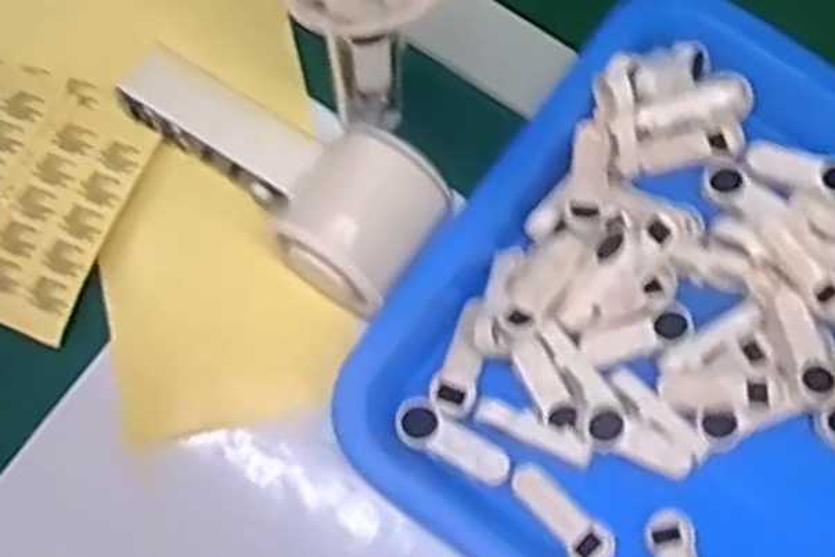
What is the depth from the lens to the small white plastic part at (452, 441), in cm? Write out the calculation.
Edge pixels: (397, 410), (505, 481)
True size across the view ≈ 5.3 cm
Apparent size = √((505 − 397)² + (481 − 410)²) = 129 px
Focal length ≈ 940 px
Depth = focal length × true size / apparent size = 940 × 5.3 / 129 = 38.6 cm
